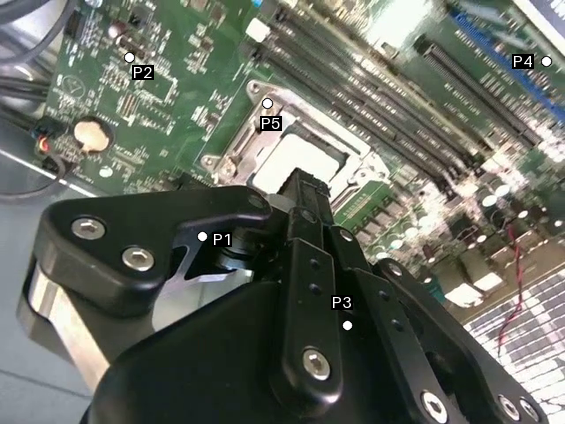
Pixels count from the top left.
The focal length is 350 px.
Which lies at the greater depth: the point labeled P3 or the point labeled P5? The point labeled P5.
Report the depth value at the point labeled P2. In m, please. ~0.187 m.
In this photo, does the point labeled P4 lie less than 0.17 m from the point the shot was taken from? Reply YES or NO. YES.
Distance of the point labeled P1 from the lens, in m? ~0.098 m.
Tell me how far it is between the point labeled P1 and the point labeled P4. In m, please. ~0.125 m.
